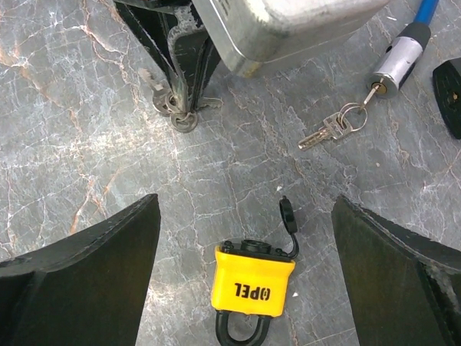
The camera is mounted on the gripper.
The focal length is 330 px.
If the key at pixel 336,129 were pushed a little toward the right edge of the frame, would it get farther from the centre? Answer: Yes.
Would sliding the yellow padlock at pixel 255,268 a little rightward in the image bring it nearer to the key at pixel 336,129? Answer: Yes.
